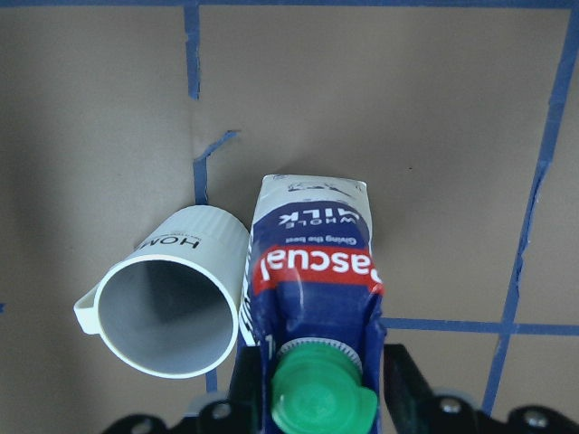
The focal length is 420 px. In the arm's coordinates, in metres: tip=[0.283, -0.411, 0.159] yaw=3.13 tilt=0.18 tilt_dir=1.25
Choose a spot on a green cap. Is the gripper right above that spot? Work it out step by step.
Green cap: at (320, 397)
Where the gripper would land: (322, 368)
Offset right in the picture ~ -0.001 m
Offset up in the picture ~ 0.002 m
Picture right, in the arm's axes = (cos(yaw), sin(yaw)) = (cos(3.13), sin(3.13)) = (-1.000, 0.012)
Picture up, in the arm's axes = (-sin(yaw), cos(yaw)) = (-0.012, -1.000)
Move = offset right * picture right + offset up * picture up = -0.001 * (-1.000, 0.012) + 0.002 * (-0.012, -1.000) = (0.001, -0.002) m
Target = tip + move = (0.283, -0.411) + (0.001, -0.002) = (0.284, -0.413) m
Length of the move = sqrt(0.001**2 + (-0.002)**2) = 0.002 m
Lined up (within 0.02 m)? 0.002 < 0.02, so yes
